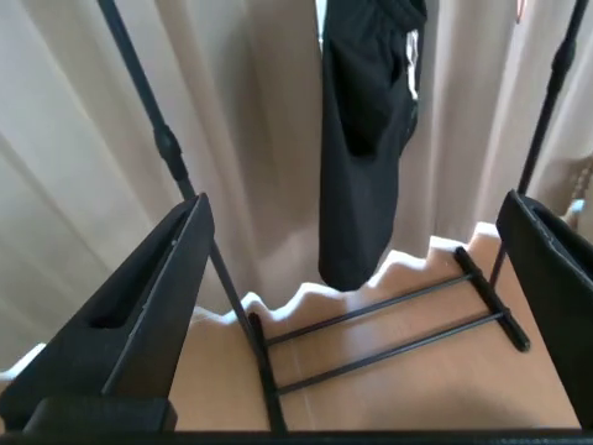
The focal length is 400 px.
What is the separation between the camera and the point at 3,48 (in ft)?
2.337

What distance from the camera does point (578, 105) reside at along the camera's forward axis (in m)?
1.124

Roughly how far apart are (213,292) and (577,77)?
3.975 feet

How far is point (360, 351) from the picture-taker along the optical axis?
1232 millimetres

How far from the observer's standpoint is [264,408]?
116.1 cm

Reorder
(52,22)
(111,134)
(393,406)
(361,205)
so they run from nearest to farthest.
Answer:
1. (361,205)
2. (52,22)
3. (111,134)
4. (393,406)

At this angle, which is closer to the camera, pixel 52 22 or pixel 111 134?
pixel 52 22

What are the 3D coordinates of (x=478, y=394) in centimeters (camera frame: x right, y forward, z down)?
(50.6, 108.4, 48.0)

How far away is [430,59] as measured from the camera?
868 mm

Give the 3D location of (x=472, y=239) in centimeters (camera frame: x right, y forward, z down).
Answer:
(65.2, 145.6, 6.1)

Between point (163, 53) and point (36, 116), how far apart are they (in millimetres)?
272

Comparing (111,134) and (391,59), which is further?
(111,134)

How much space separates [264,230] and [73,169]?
18.32 inches

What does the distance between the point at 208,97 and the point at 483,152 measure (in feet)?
2.503

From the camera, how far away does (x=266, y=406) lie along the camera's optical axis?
45.75 inches

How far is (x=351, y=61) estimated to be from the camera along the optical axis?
18.38 inches

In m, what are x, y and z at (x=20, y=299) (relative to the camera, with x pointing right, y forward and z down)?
(-0.753, 1.163, 0.212)

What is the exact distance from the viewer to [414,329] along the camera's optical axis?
1.252m

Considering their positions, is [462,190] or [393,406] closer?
[393,406]

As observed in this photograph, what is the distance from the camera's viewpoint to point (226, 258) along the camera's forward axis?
47.19 inches

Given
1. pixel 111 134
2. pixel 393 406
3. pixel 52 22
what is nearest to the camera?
pixel 52 22

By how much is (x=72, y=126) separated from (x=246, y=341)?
80.6 centimetres

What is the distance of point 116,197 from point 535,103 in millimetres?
1123
